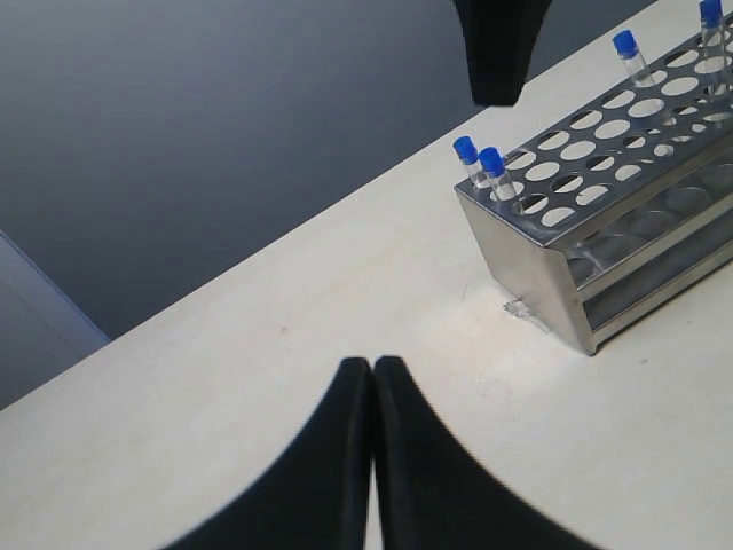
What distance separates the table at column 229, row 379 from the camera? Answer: Roughly 51.8 centimeters from the viewpoint.
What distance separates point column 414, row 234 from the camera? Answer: Roughly 56.5 centimeters from the viewpoint.
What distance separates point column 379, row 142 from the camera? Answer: Roughly 106.1 centimeters from the viewpoint.
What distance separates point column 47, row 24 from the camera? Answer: Roughly 88.9 centimeters from the viewpoint.
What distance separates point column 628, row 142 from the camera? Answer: Roughly 35.8 centimeters from the viewpoint.
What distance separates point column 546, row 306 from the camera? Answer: Roughly 36.0 centimeters from the viewpoint.
